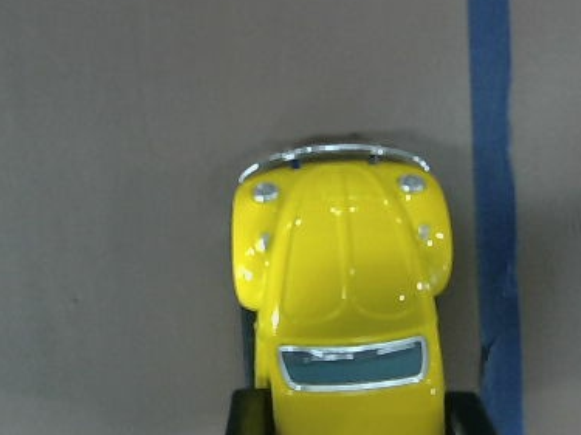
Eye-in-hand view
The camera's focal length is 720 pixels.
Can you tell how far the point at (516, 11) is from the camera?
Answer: Approximately 6.6 inches.
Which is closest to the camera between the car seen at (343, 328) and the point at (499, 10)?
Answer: The car seen at (343, 328).
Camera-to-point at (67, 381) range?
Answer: Approximately 6.9 inches.
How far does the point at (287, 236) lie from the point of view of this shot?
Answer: Approximately 5.9 inches.
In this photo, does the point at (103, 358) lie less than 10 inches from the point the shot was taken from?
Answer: Yes.
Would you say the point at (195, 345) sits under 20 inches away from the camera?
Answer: Yes.
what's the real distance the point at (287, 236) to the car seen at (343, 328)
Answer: Approximately 0.9 inches.
